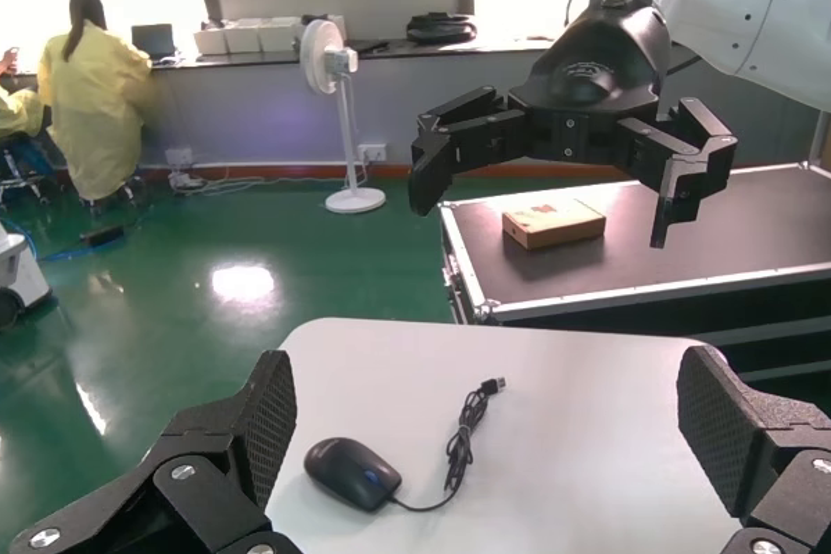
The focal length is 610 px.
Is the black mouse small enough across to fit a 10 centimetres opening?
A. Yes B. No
A

